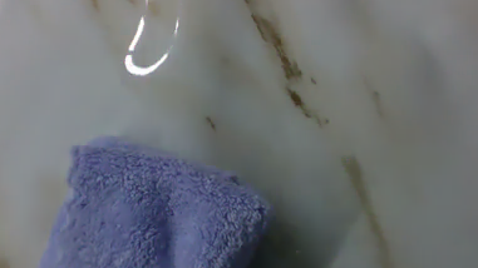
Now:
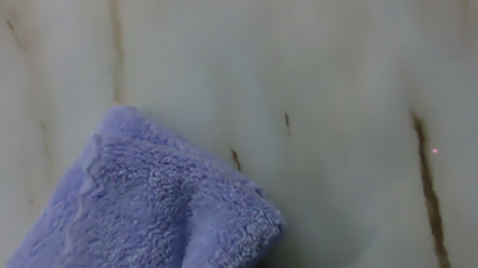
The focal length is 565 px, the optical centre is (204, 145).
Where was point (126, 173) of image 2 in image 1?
moved
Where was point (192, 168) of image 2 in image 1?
moved
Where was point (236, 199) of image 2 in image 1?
moved
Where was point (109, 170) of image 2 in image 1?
moved
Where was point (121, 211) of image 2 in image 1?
moved
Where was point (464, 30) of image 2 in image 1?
out of view
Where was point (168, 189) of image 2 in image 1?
moved
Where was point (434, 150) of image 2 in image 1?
out of view
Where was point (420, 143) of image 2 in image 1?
out of view
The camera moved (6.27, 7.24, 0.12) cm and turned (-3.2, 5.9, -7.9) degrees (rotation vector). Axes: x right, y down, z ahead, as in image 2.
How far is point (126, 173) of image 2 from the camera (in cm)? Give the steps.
Same point in image 1: it moved, so can't triangulate
Depth by eye: about 20.8 cm
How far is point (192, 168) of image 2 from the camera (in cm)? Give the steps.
Same point in image 1: it moved, so can't triangulate
Depth by eye: about 20.7 cm
